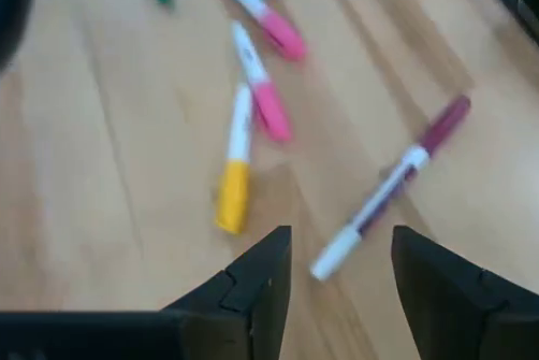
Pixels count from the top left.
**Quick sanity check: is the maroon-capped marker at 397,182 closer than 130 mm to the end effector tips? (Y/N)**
Y.

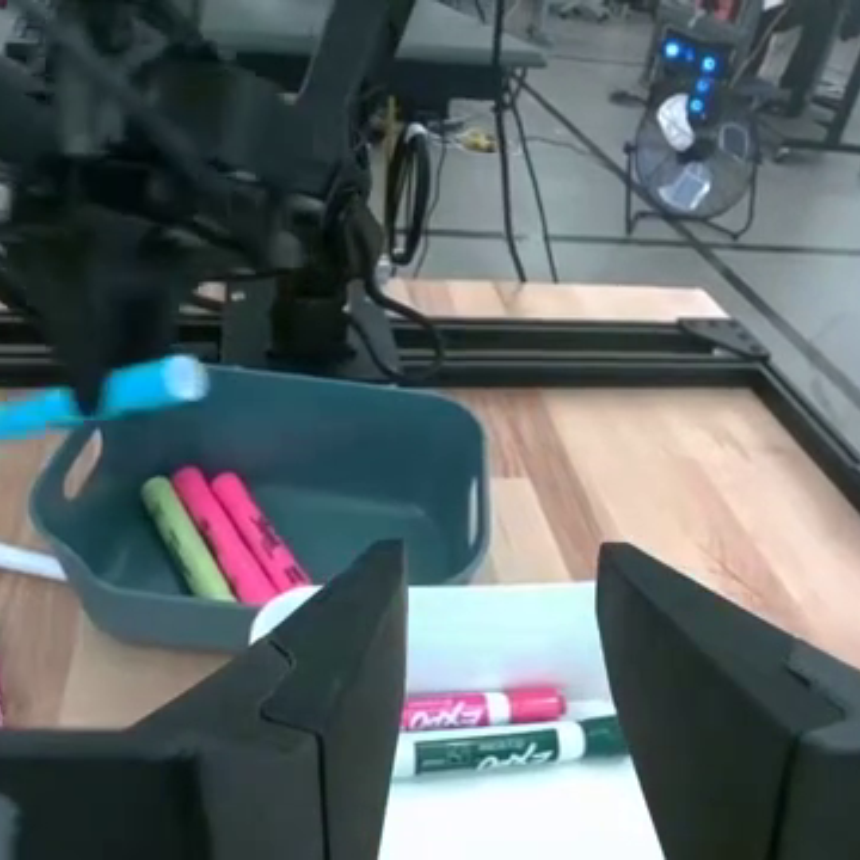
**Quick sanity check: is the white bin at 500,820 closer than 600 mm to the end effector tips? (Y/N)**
Y.

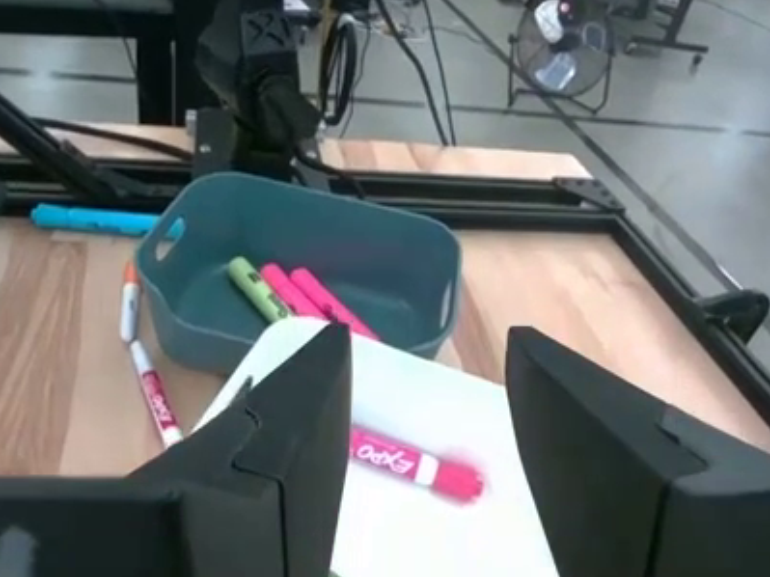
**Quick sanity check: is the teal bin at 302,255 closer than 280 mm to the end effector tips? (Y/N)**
N.

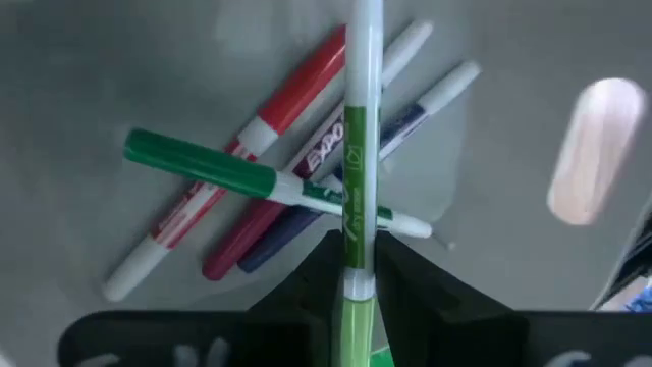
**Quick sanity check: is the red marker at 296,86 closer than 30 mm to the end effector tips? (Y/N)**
N.

